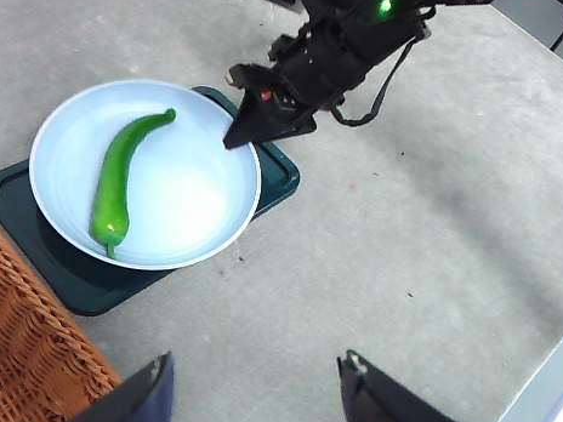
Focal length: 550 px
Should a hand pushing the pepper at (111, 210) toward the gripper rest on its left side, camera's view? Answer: yes
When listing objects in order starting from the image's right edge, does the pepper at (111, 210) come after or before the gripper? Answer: after
